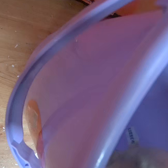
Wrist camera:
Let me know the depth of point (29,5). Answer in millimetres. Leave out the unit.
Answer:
308
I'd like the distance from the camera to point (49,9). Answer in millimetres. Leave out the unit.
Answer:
323
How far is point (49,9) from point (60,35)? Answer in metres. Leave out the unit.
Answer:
0.249
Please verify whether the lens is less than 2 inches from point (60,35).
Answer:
no
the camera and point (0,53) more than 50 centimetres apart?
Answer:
no
